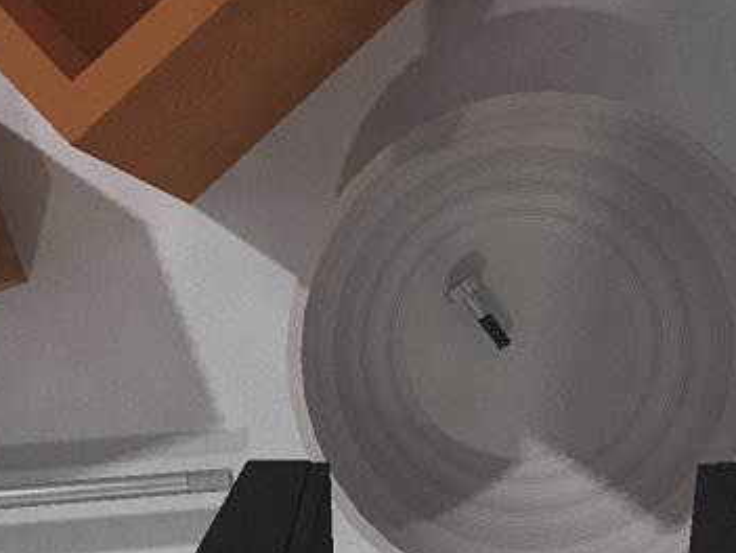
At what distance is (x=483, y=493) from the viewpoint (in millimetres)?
209

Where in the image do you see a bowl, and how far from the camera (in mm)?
[590, 367], 216 mm

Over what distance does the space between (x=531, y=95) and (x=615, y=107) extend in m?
0.018

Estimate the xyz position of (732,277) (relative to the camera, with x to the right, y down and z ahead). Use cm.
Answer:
(8.2, 0.0, 19.7)

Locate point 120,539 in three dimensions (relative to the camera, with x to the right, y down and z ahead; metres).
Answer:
(-0.061, 0.065, 0.219)

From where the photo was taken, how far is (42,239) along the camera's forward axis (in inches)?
8.65

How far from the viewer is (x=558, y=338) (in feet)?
0.709

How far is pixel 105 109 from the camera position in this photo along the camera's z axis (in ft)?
0.429

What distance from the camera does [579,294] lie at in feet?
0.709

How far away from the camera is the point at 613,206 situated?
0.208 m

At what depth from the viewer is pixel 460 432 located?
0.707ft

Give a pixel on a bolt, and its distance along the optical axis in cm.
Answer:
[477,308], 20.9 cm

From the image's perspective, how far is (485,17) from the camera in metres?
0.221
